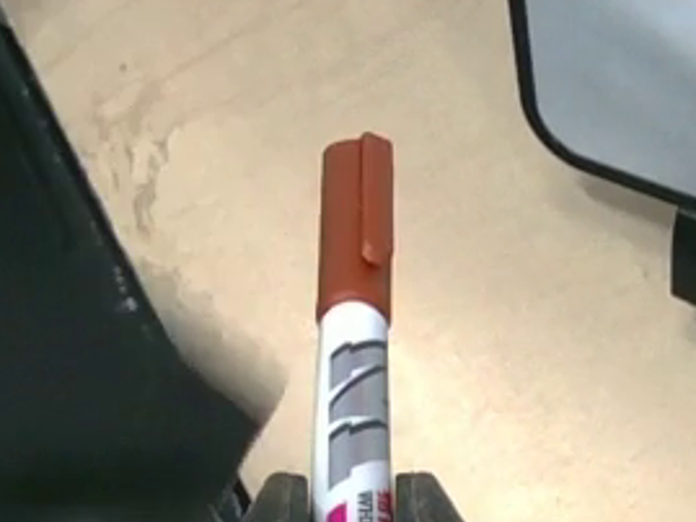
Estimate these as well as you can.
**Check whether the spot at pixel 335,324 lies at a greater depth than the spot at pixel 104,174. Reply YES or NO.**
NO

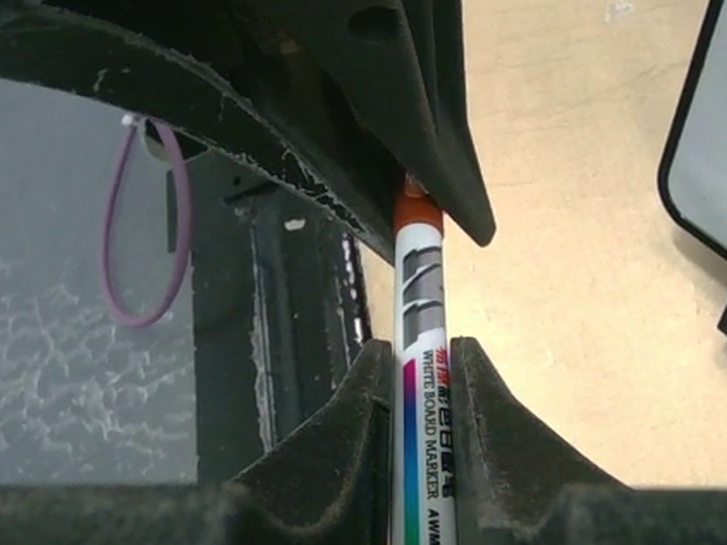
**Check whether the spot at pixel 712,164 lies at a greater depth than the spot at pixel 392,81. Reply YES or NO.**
YES

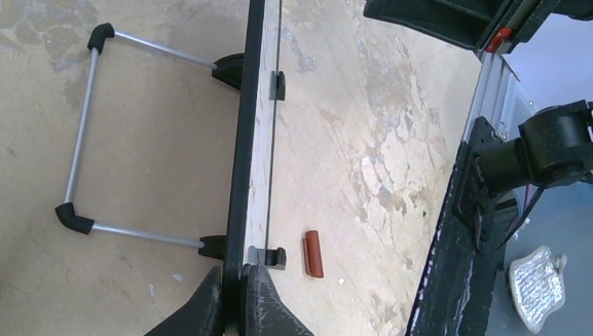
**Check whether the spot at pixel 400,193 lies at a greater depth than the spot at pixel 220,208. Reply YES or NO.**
YES

